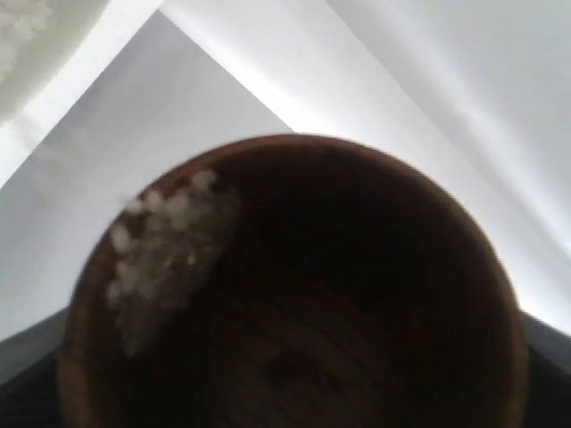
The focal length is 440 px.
**Question:** the surface at x=53, y=244 or the surface at x=87, y=295 nearer to camera
**Answer:** the surface at x=87, y=295

**Question:** Say how far the surface at x=242, y=48 is from the surface at x=59, y=135.
**Answer:** approximately 0.153 meters

**Question:** More than 0.18 meters between the camera and the surface at x=399, y=94?
**Answer:** yes

